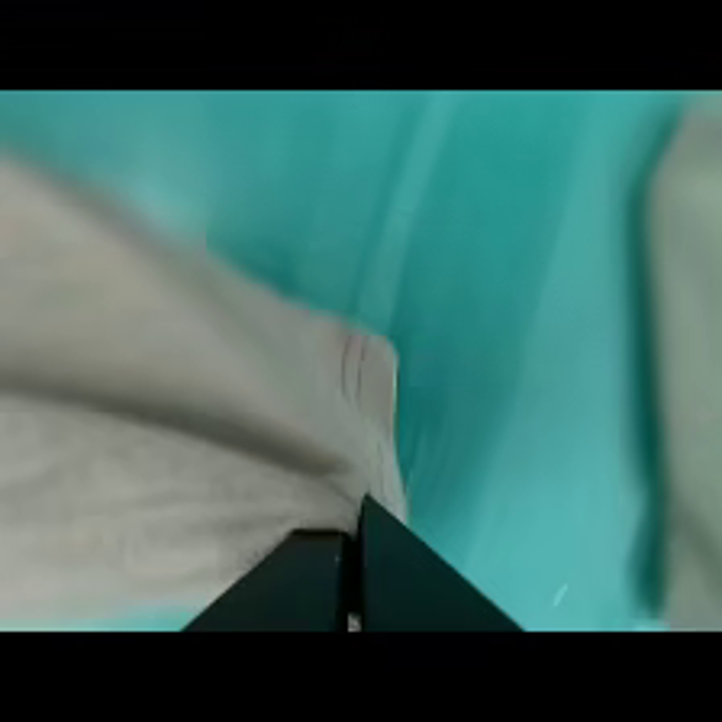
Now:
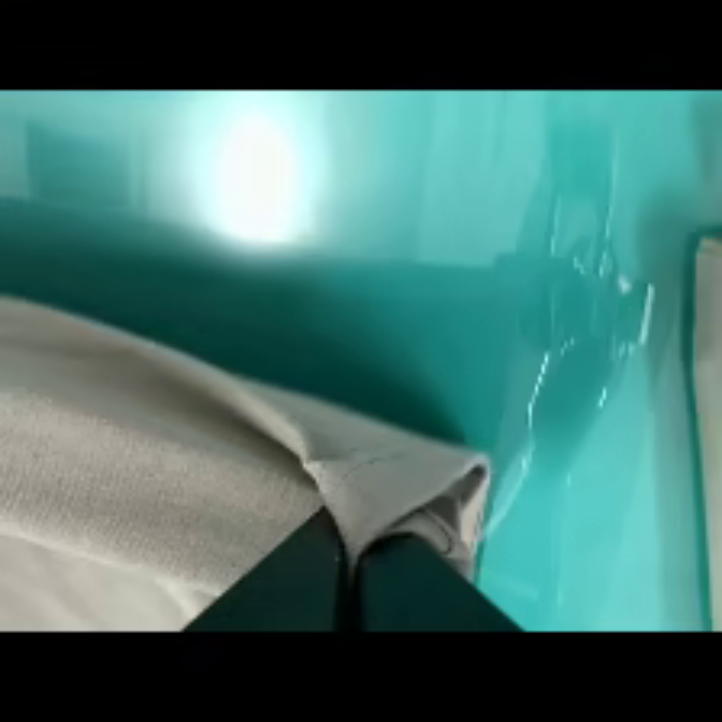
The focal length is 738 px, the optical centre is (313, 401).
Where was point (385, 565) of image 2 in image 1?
on the gripper
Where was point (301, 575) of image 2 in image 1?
on the gripper
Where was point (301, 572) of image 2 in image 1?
on the gripper
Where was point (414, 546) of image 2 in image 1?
on the gripper
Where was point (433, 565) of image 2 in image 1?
on the gripper
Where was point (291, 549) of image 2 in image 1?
on the gripper
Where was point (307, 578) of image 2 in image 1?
on the gripper
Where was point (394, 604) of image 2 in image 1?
on the gripper
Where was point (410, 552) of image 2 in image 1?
on the gripper
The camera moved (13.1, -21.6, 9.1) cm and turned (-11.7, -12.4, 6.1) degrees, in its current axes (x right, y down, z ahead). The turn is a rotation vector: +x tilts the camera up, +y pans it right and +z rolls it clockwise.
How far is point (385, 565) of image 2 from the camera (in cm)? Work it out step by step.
Same point in image 1: it moves with the camera, so can't triangulate
Estimated depth ≈ 12.7 cm
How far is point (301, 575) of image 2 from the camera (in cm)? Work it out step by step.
Same point in image 1: it moves with the camera, so can't triangulate
Estimated depth ≈ 12.2 cm
